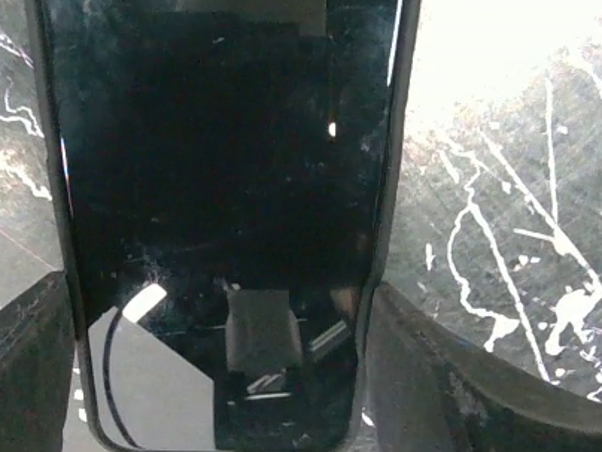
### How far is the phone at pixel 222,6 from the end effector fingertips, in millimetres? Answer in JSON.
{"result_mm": 69}

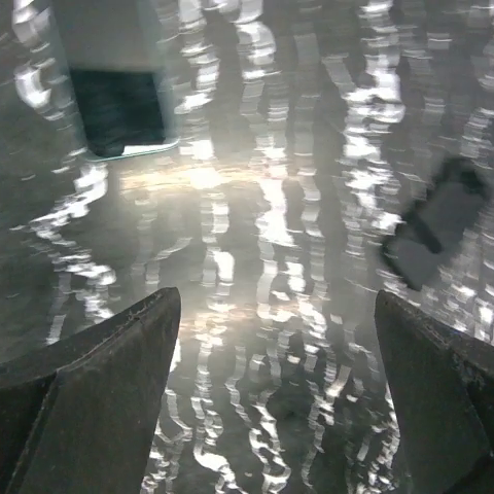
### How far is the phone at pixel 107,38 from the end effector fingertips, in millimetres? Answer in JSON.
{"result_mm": 257}

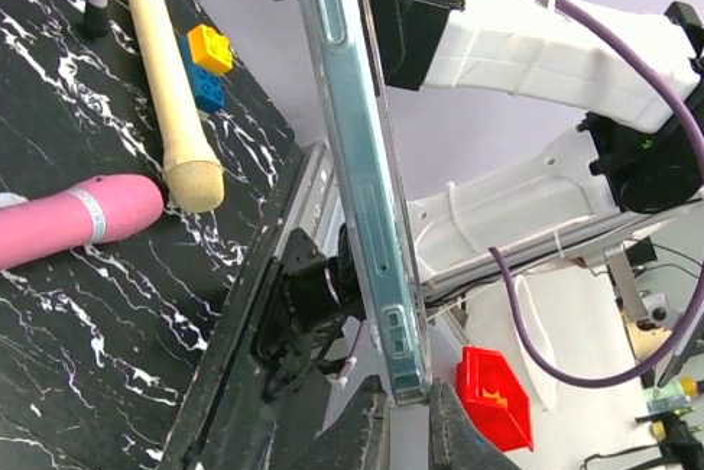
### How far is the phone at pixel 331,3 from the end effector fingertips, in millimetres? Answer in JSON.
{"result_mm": 90}

